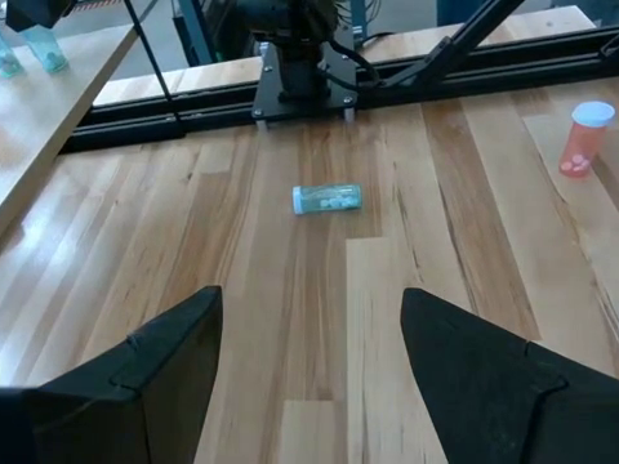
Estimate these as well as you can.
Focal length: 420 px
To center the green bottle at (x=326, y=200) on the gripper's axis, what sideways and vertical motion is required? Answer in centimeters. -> Go 3.0 centimeters to the right and 4.8 centimeters down.
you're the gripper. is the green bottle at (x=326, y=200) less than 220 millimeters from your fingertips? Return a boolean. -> False
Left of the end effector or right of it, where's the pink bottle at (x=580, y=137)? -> I'd say right.
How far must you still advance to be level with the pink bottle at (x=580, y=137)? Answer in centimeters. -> 25.6 centimeters ahead.
